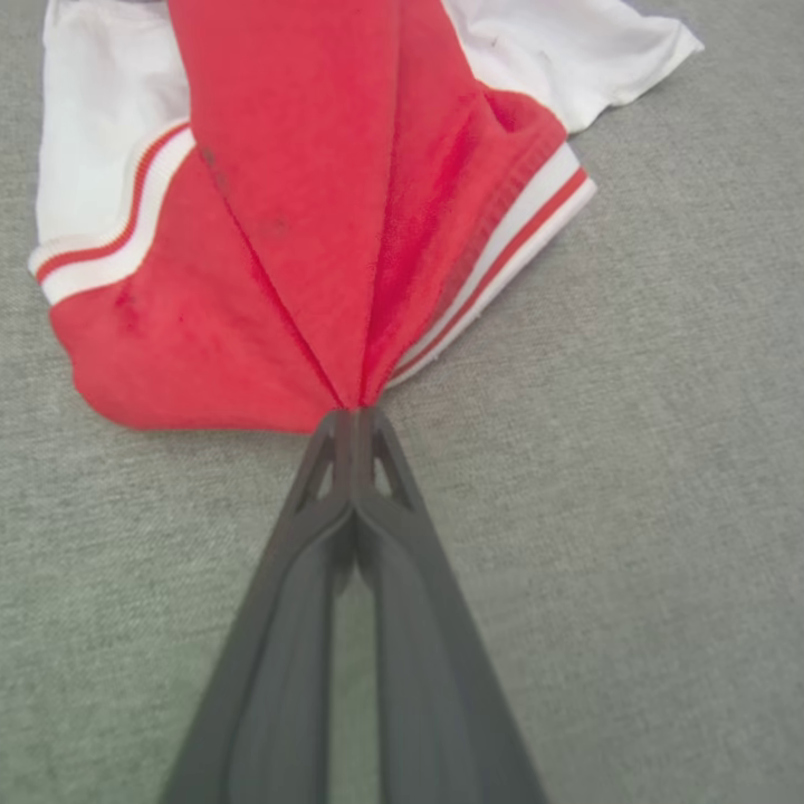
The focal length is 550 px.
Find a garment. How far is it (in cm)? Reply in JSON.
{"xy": [316, 176], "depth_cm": 12.2}
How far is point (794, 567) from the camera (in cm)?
13.2
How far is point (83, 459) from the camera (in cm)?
11.9
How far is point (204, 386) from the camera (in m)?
0.12
